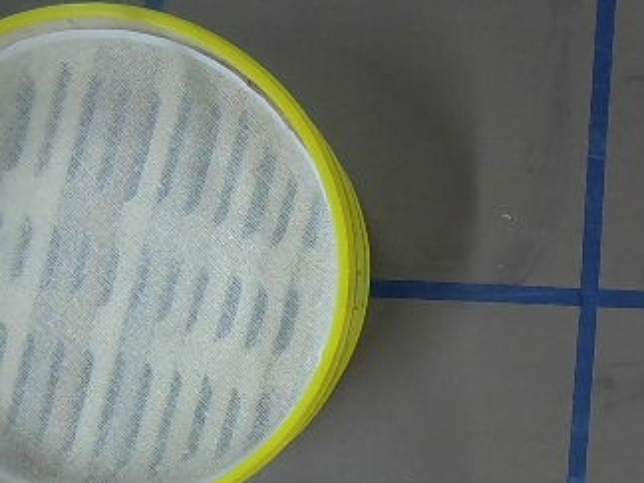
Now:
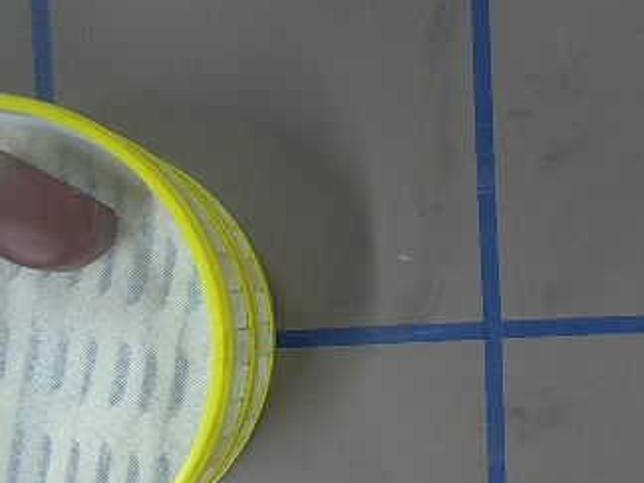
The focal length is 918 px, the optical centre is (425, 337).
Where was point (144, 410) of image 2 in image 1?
[249, 349]
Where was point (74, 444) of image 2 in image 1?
[176, 376]
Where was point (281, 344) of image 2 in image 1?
[374, 293]
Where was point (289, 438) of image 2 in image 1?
[373, 389]
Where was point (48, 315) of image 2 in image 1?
[160, 243]
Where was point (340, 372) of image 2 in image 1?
[431, 327]
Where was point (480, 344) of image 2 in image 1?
[574, 311]
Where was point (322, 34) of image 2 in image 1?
out of view
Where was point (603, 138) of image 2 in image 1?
out of view
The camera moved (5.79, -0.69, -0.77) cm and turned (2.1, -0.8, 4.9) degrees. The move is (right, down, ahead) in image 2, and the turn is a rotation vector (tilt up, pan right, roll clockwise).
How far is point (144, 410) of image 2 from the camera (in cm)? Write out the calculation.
Same point in image 1: (249, 349)
Lens distortion: small
Corrected for the turn = (249, 349) rotated by (-2.1, 0.8, -4.9) degrees = (265, 397)
Shift in x = 265 - 144 = 121 px
Pixels from centre = 265 - 425 = -160 px
Depth = (focal length * move right - pixels from centre * move ahead) / shift = (918 * 5.79 - (-160) * (-0.77)) / 121 = (5315.22 - 123.2) / 121 = 5192.02 / 121 = 42.9 cm
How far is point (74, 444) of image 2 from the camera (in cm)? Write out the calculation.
Same point in image 1: (176, 376)
Lens distortion: small
Corrected for the turn = (176, 376) rotated by (-2.1, 0.8, -4.9) degrees = (195, 430)
Shift in x = 195 - 74 = 121 px
Pixels from centre = 195 - 425 = -230 px
Depth = (focal length * move right - pixels from centre * move ahead) / shift = (918 * 5.79 - (-230) * (-0.77)) / 121 = (5315.22 - 177.1) / 121 = 5138.12 / 121 = 42.5 cm
